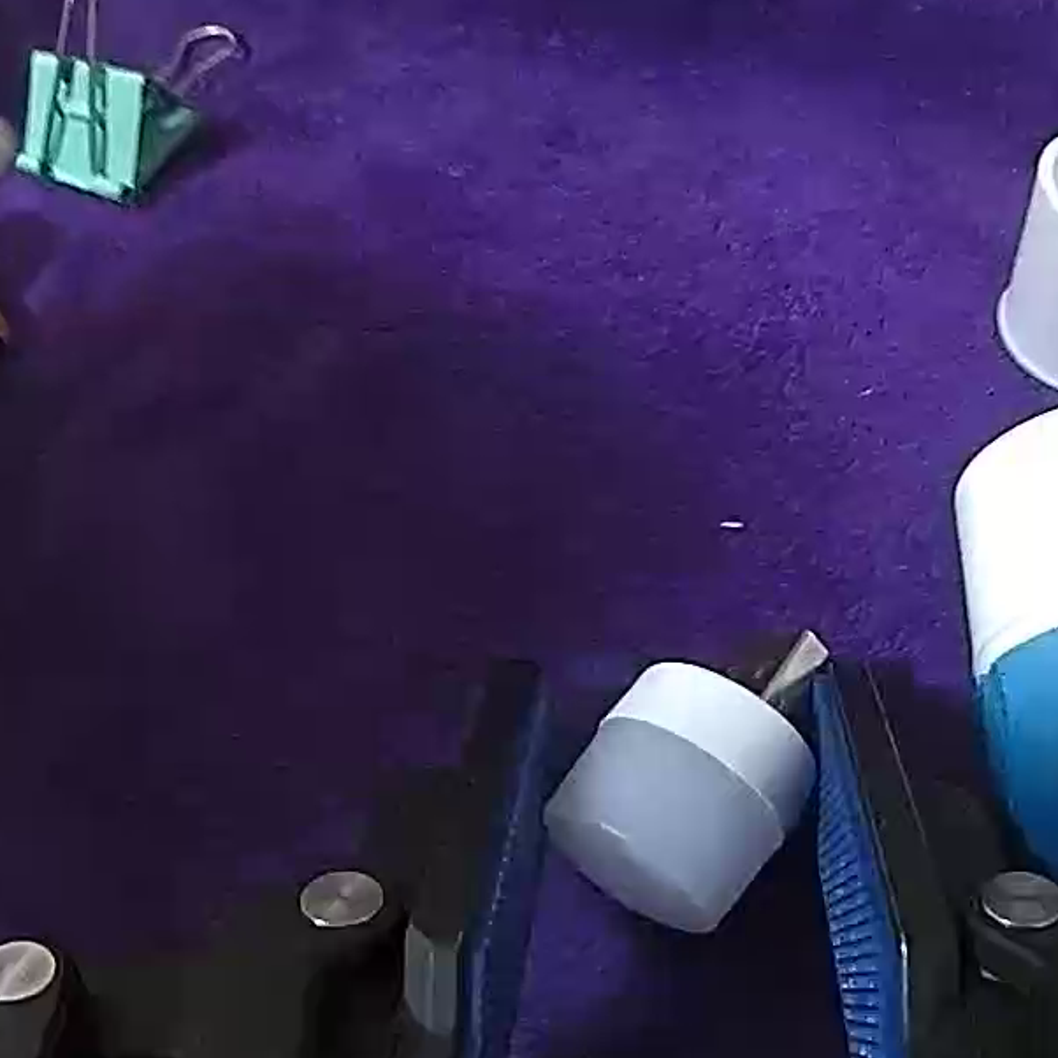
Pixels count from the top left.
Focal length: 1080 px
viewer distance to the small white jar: 10 centimeters.
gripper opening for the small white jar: 2 centimeters.
